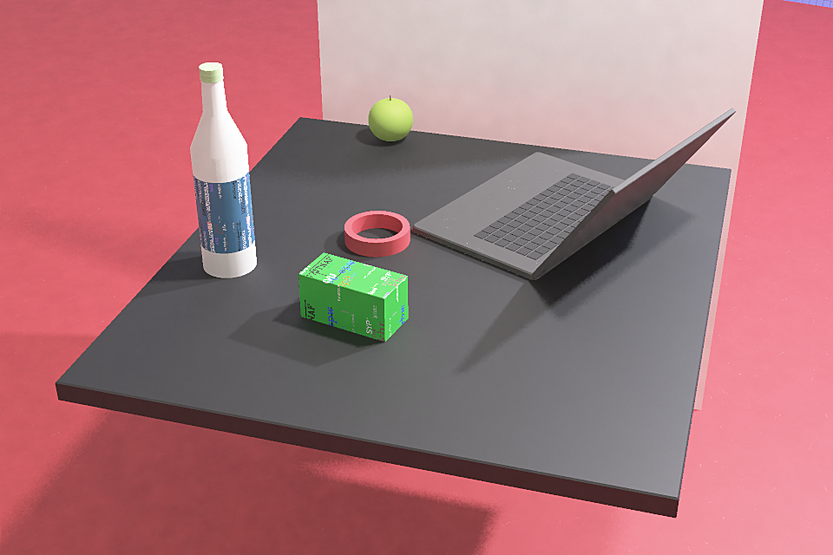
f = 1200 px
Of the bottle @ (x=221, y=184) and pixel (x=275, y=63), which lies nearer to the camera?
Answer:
the bottle @ (x=221, y=184)
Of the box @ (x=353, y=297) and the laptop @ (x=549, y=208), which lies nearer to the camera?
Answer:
the box
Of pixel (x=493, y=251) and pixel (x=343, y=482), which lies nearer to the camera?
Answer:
pixel (x=493, y=251)
